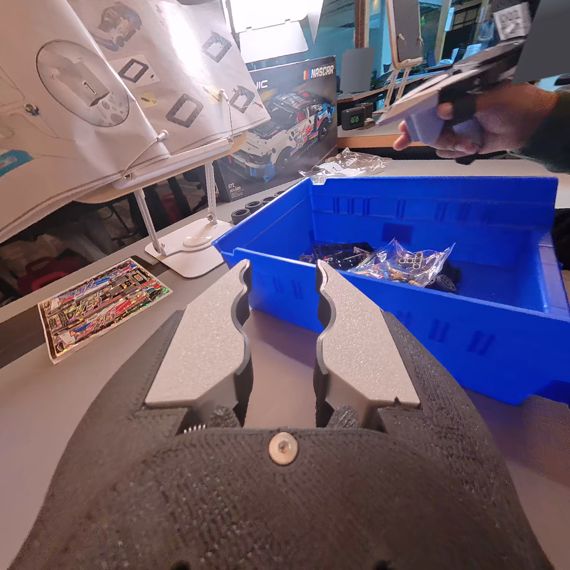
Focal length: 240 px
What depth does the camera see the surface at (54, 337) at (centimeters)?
33.4

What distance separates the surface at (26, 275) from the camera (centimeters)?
157.3

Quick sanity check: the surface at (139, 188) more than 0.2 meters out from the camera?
Yes.

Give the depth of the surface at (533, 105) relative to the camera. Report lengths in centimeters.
26.3

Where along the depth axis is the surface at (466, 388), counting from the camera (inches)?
7.7

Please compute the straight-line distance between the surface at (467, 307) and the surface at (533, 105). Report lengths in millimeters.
293

